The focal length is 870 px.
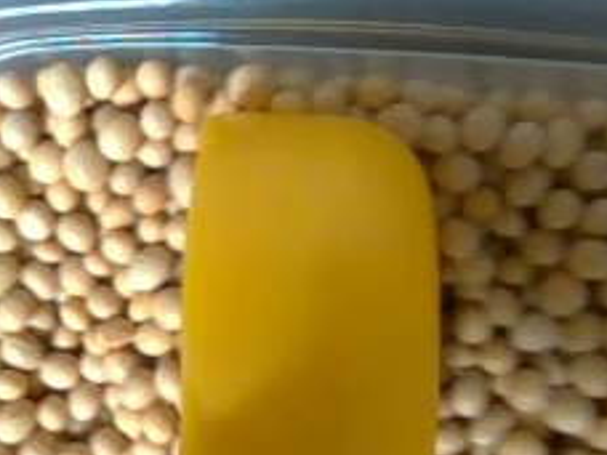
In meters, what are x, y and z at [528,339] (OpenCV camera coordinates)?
(0.033, 0.017, 0.137)

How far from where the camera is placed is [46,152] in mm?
135

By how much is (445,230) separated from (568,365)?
0.03 metres

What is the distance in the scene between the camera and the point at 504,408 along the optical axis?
0.14 metres

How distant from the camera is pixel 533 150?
0.14m

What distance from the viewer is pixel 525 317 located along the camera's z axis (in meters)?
0.14

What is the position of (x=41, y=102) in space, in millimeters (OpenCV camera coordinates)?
(-43, -21, 139)

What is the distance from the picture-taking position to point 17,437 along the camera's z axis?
137 millimetres

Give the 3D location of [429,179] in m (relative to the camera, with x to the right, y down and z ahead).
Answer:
(0.019, -0.007, 0.139)

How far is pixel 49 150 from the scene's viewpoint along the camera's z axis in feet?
0.45

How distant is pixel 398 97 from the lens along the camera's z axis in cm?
14.1

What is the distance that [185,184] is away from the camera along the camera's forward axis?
0.449 feet

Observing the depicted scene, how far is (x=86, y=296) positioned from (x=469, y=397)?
6.3 centimetres

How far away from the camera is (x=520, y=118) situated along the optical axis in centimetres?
14.0
